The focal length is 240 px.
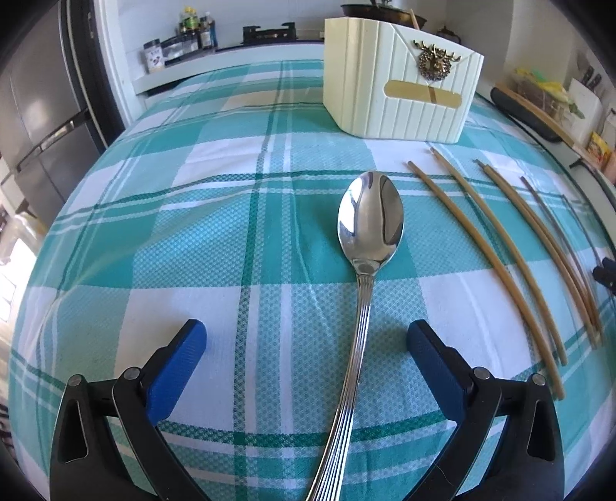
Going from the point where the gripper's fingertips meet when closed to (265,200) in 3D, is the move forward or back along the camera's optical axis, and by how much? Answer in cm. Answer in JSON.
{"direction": "forward", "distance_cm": 3.0}

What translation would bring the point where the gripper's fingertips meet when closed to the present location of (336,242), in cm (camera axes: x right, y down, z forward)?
(1.8, -4.2, 1.0)

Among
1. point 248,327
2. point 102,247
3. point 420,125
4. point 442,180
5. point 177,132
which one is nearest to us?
point 248,327

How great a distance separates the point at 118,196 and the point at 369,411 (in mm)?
264

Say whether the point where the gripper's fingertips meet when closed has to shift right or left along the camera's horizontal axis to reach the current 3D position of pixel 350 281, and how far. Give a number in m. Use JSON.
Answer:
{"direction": "right", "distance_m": 0.024}

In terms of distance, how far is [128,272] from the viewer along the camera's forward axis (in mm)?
127

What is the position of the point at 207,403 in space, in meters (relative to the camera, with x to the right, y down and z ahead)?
(-0.046, 0.069, 0.088)

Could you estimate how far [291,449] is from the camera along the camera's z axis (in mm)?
77

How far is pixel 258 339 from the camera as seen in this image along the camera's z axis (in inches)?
4.23

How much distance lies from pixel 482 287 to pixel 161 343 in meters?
0.193

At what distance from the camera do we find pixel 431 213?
0.156 meters

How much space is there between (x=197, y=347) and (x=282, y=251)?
70 mm

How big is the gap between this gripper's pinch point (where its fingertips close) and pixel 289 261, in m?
0.033

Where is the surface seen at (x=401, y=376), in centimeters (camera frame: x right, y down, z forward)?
(4.5, 5.8, 9.6)

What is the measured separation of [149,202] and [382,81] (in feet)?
0.748

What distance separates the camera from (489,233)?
14.5cm

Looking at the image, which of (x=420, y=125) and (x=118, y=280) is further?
(x=420, y=125)

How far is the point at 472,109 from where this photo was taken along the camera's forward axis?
0.338 m

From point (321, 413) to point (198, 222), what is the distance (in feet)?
0.446

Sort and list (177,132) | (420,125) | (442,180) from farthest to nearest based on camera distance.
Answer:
(177,132) → (420,125) → (442,180)

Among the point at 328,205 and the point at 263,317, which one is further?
the point at 328,205

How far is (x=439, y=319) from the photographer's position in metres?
0.111

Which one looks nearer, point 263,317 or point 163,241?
point 263,317

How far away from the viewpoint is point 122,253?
0.136 meters

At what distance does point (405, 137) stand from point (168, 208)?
0.236 metres

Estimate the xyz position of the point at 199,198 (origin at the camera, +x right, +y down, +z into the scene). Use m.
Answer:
(-0.081, -0.043, 0.165)

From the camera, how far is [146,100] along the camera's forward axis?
1.589 feet
